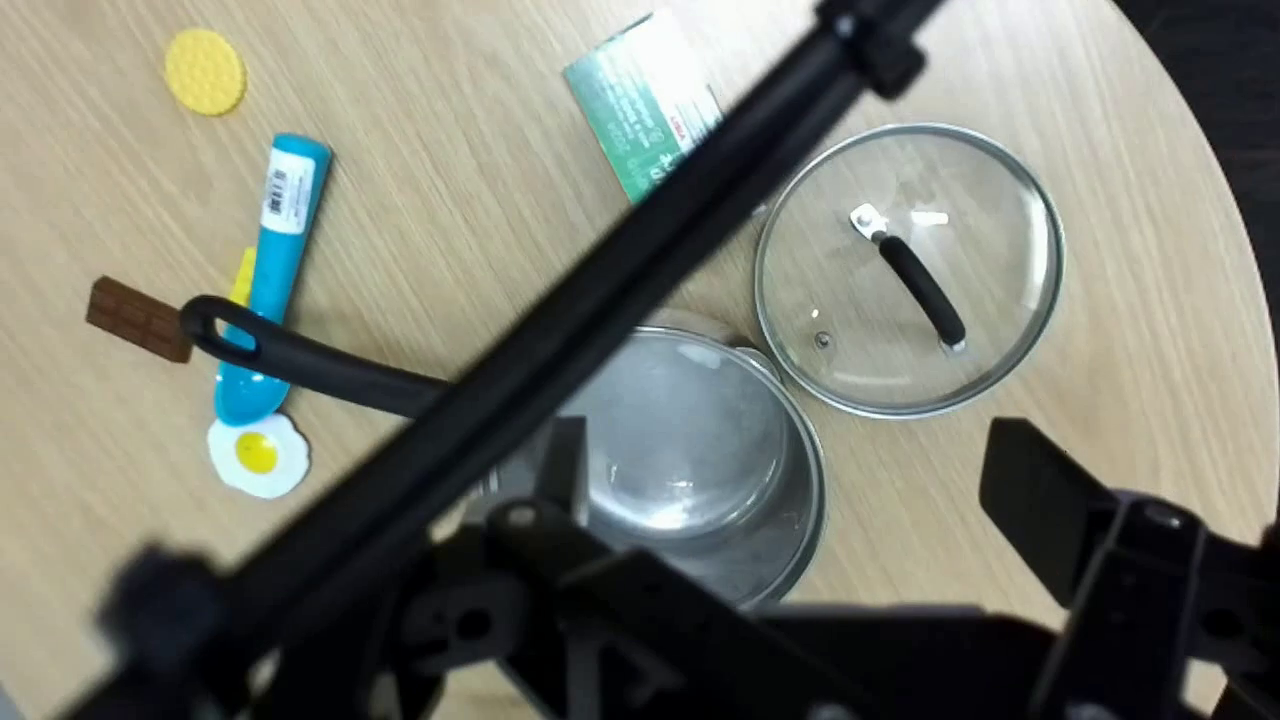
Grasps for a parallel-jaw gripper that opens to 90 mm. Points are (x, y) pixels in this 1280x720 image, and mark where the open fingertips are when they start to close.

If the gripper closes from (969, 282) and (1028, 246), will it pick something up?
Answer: No

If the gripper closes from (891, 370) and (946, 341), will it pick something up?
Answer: No

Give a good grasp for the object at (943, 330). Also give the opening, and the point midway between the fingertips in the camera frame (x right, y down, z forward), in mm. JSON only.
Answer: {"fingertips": [[891, 304], [946, 267]], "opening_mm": 35, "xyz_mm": [153, -42, 413]}

